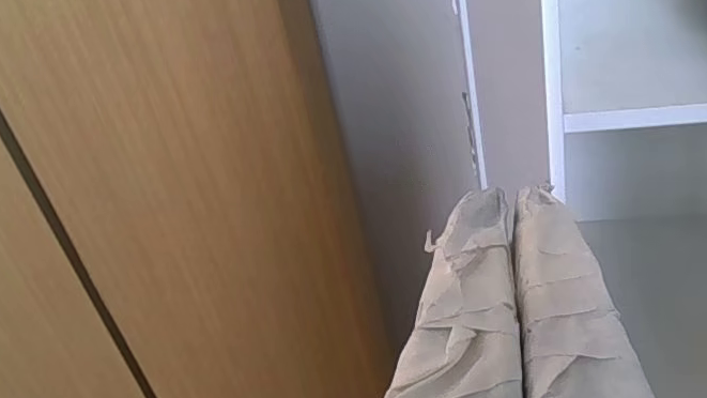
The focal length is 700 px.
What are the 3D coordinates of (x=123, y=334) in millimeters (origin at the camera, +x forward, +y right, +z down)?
(465, -147, 88)

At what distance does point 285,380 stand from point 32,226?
0.583 ft

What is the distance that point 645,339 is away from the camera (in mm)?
974

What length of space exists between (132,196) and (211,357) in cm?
12.4

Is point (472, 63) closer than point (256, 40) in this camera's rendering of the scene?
No

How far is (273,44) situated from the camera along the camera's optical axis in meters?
0.346

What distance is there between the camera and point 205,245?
1.366 feet

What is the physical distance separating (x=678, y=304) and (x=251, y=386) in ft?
2.550

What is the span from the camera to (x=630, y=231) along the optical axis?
3.853ft

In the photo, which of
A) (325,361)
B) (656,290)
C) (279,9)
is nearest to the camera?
(279,9)

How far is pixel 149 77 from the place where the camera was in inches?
14.51

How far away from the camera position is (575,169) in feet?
3.818

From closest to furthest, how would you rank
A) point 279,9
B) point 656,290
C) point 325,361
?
point 279,9
point 325,361
point 656,290

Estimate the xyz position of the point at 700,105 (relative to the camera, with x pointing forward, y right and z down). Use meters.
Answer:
(0.587, 0.301, -0.082)

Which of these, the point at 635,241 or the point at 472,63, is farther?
the point at 635,241

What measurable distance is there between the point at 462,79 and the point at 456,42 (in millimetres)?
28

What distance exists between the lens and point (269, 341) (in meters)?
0.451

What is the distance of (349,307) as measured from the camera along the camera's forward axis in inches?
16.83

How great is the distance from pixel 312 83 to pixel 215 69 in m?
0.049

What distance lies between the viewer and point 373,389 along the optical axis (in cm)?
46.3

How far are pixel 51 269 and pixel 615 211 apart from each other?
99.8 centimetres

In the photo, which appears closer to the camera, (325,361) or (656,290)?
(325,361)

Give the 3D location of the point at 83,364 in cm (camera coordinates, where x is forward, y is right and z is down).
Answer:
(48.4, -17.9, 11.1)
